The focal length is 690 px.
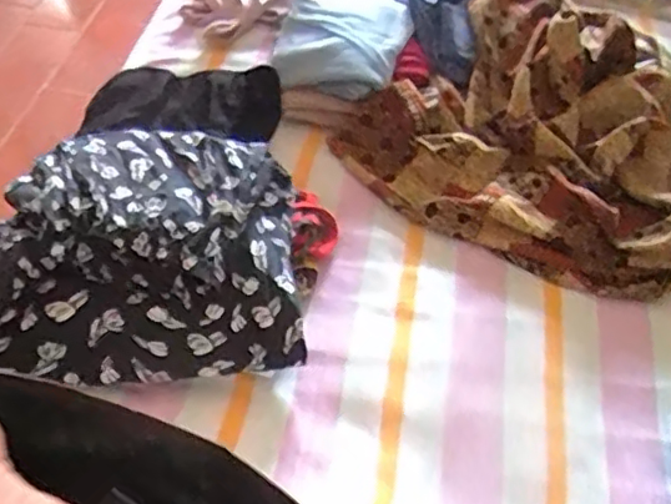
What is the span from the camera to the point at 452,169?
0.861 m

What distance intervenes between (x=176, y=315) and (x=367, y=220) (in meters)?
0.270

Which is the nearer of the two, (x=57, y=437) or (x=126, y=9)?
(x=57, y=437)

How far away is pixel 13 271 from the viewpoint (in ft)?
2.169

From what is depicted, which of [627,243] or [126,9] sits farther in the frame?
[126,9]

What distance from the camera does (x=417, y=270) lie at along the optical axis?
78.3 cm

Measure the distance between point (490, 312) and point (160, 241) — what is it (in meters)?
0.346

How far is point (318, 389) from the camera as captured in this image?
0.699 metres

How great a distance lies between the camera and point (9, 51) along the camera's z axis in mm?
1942

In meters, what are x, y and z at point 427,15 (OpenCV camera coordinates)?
(0.126, -0.320, 0.956)

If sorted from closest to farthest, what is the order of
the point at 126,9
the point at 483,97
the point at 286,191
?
the point at 286,191 < the point at 483,97 < the point at 126,9

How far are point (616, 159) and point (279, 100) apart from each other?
16.93 inches

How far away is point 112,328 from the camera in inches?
26.51

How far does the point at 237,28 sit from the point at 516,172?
0.473 m

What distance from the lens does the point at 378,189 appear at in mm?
868

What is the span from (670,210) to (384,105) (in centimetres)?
36.6

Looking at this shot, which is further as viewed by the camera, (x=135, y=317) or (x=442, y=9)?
(x=442, y=9)

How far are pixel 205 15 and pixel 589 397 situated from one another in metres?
0.771

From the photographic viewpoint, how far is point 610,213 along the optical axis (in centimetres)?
75.8

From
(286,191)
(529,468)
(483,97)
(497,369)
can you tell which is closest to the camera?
(529,468)

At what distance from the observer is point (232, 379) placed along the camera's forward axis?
707 millimetres

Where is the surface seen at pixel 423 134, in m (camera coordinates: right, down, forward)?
(0.110, -0.145, 0.864)

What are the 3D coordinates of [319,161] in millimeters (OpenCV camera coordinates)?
(-18, -113, 893)
